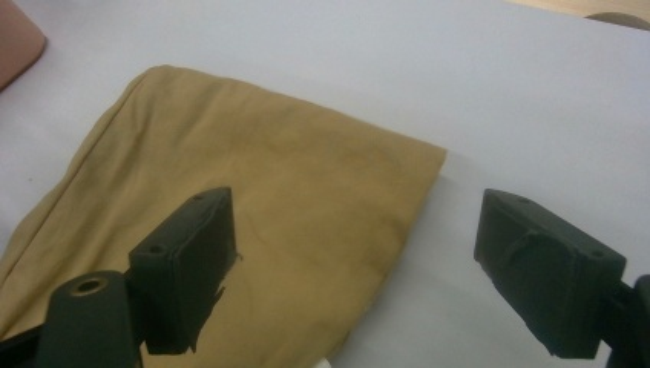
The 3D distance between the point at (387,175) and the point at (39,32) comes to 33 centimetres.
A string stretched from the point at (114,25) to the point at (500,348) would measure 36 centimetres.
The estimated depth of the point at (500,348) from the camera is 13 centimetres.
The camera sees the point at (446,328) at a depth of 14 centimetres.
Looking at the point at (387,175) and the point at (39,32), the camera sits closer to the point at (387,175).
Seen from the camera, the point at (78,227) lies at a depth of 17 centimetres.
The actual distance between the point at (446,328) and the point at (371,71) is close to 15 centimetres.
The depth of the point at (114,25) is 29 centimetres.
